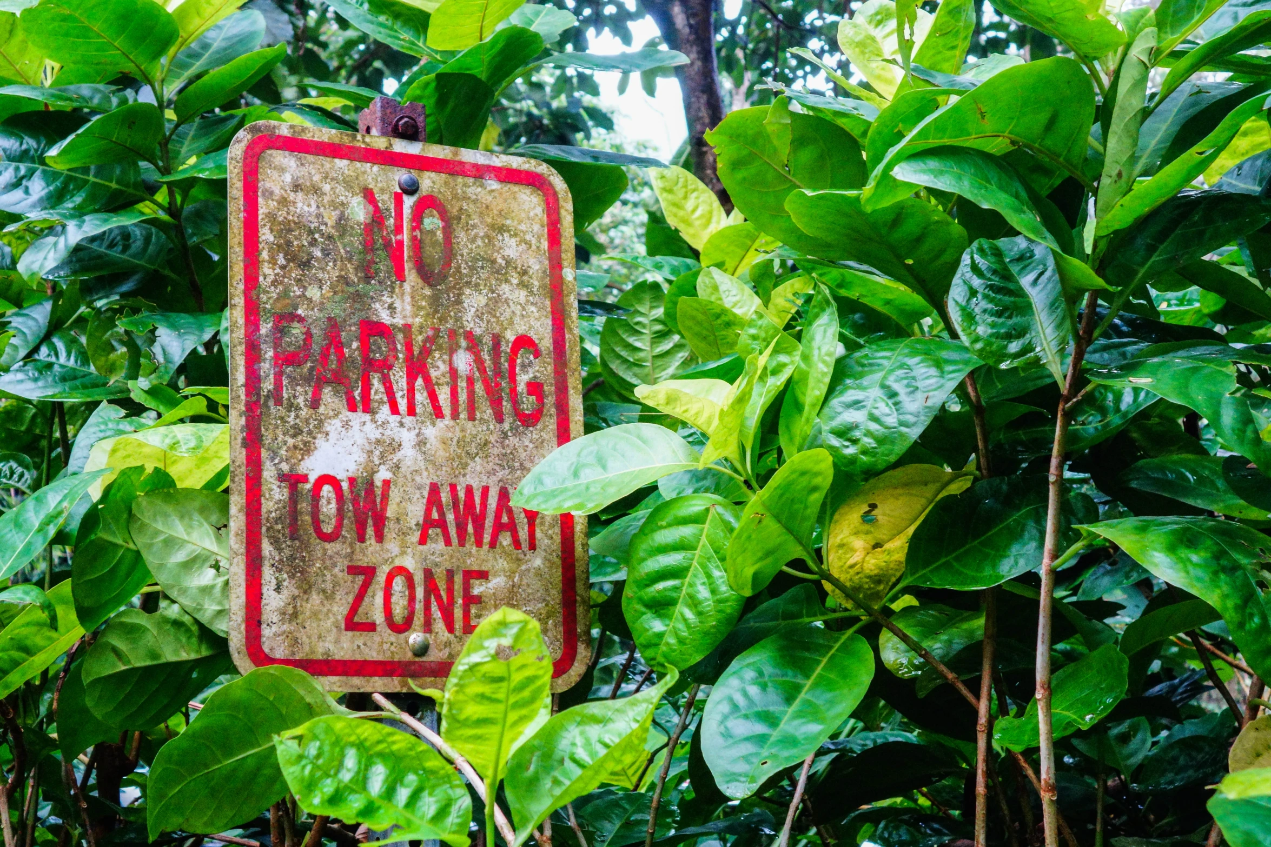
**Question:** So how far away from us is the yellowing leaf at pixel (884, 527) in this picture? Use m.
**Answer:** Depth: 1.355 meters.

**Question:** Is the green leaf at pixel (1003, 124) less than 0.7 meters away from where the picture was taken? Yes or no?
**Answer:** No.

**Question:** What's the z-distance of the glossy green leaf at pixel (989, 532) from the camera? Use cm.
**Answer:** 134.2 centimeters or so.

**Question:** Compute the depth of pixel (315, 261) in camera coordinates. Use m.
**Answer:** 1.382 meters or so.

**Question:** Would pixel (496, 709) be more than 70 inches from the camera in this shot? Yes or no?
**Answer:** No.

